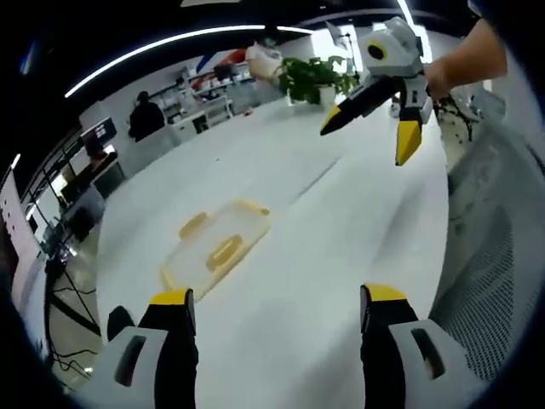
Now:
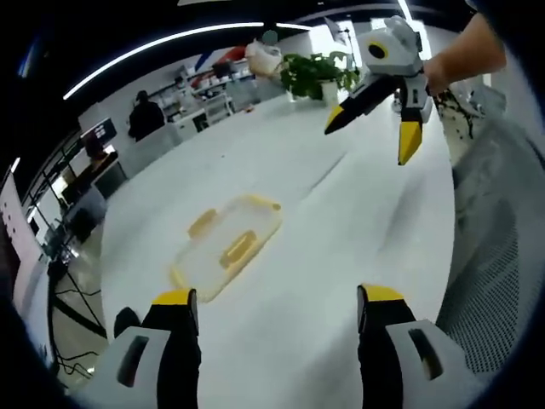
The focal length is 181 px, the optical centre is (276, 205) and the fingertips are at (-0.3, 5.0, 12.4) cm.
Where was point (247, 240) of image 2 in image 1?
[233, 244]
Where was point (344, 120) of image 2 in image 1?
[341, 121]
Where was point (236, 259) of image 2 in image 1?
[222, 262]
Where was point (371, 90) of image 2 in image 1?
[370, 92]
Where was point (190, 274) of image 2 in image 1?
[179, 275]
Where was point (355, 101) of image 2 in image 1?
[353, 103]
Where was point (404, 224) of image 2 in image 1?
[402, 232]
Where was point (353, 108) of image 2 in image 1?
[351, 110]
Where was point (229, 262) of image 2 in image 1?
[215, 265]
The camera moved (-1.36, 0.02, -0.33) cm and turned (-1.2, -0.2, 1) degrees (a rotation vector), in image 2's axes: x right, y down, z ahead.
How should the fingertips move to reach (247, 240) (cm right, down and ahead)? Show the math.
Match in image 1: (233, 244)
Lens distortion: small
Corrected for the turn = (233, 244) rotated by (1.2, 0.2, -1) degrees = (235, 241)
Disparity in x = 235 - 247 = -12 px
Pixels from centre = 235 - 276 = -41 px
Depth = (focal length * move right - pixels from centre * move ahead) / disparity = (181 * (-1.36) - (-41) * (-0.33)) / (-12) = (-246.16 - 13.53) / (-12) = -259.69 / (-12) = 21.6 cm
Right of the camera ~ -3.6 cm
Down from the camera ~ 4.3 cm
From the fingertips = (right, down, depth) - fingertips = (-3.6, 4.3, 21.6) - (-0.3, 5.0, 12.4) = (-3.3, -0.7, 9.2) cm
If I closed now, would that point be between the fingertips? no
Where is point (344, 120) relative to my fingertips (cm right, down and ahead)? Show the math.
Match in image 1: (341, 121)
Lens distortion: too large to triangulate
Depth by eye ~ 22.9 cm
Right of the camera ~ 9.8 cm
Down from the camera ~ -12.3 cm
From the fingertips = (right, down, depth) - fingertips = (9.8, -12.3, 22.9) - (-0.3, 5.0, 12.4) = (10.1, -17.3, 10.5) cm
If I closed now, would that point be between the fingertips? no
